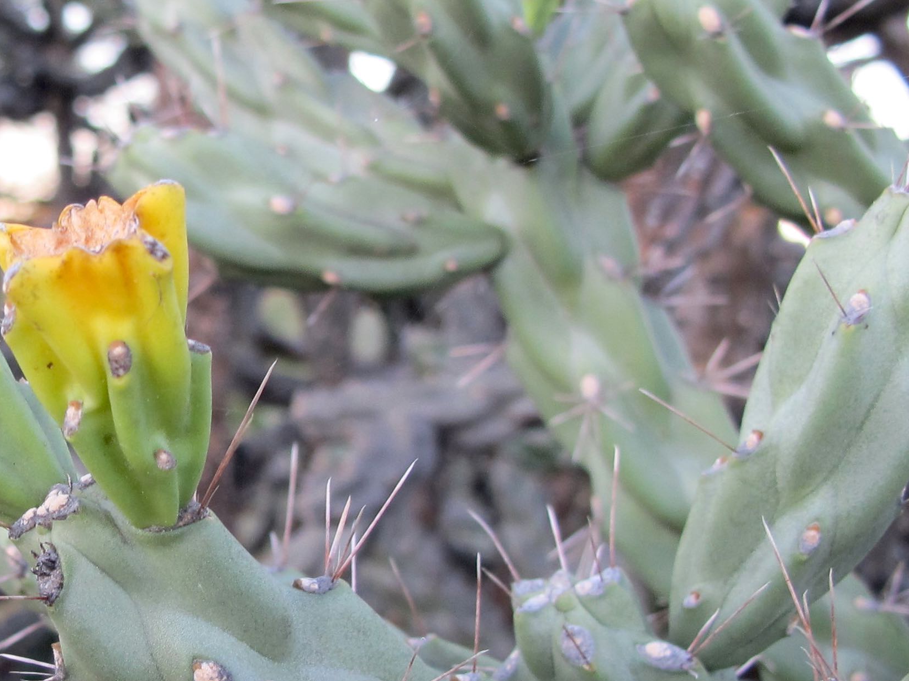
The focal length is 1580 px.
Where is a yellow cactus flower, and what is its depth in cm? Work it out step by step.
Pixel: (113, 341)
Endpoints: (77, 206), (163, 523)
Apparent size = sqrt((163 - 77)**2 + (523 - 206)**2) = 328 px
True size ~ 3.4 cm
Distance from the camera = focal length * true size / apparent size = 1580 * 3.4 / 328 = 16.4 cm
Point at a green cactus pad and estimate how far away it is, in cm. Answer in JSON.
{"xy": [831, 421], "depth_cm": 20.6}
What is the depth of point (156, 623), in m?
0.184
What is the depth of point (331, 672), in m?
0.193
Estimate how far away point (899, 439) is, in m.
0.206
